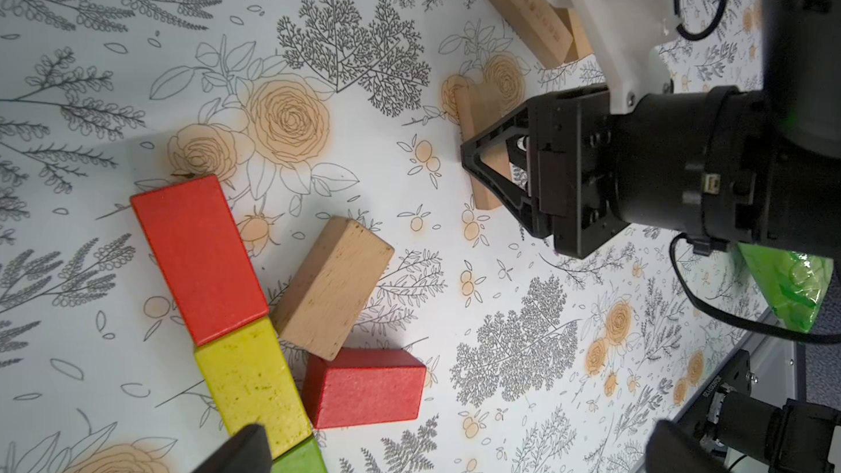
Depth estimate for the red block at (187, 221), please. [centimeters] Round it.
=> 15 cm
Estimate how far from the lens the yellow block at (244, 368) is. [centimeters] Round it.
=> 16 cm
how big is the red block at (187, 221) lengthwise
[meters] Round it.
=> 0.06 m
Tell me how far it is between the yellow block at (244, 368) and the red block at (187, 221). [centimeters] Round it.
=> 6 cm
